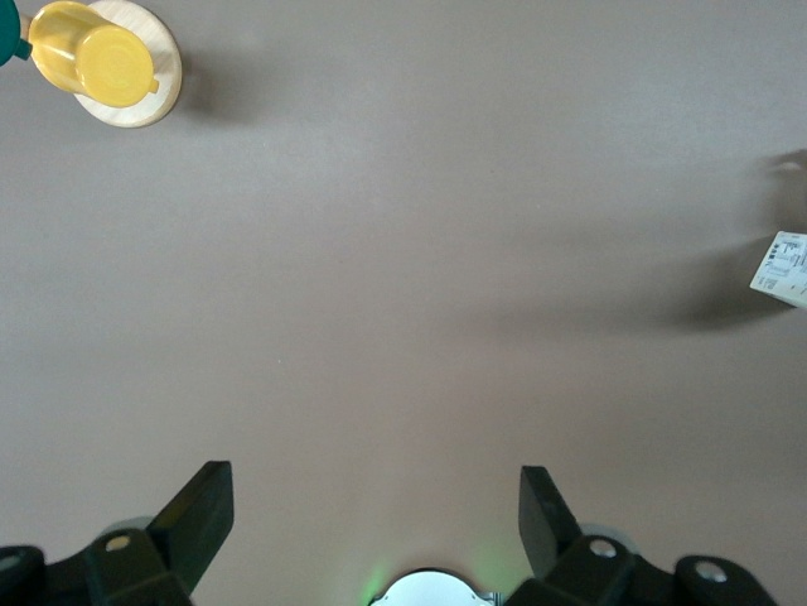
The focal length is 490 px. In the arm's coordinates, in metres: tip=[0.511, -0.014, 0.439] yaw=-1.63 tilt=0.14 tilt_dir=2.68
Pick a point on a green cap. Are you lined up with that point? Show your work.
Green cap: at (20, 47)
Going straight down, the gripper lands at: (418, 281)
Gap right in the image ≈ -0.261 m
Gap up in the image ≈ 0.203 m
Image right, in the arm's axes = (cos(yaw), sin(yaw)) = (cos(-1.63), sin(-1.63)) = (-0.059, -0.998)
Image up, in the arm's axes = (-sin(yaw), cos(yaw)) = (0.998, -0.059)
Move = gap right · image right + gap up · image up = -0.261 · (-0.059, -0.998) + 0.203 · (0.998, -0.059) = (0.218, 0.249) m
New position = tip + move = (0.511, -0.014) + (0.218, 0.249) = (0.729, 0.235) m
Distance to move = √(0.218² + 0.249²) = 0.331 m
Lined up (within 0.02 m)? 0.331 ≥ 0.02, so no
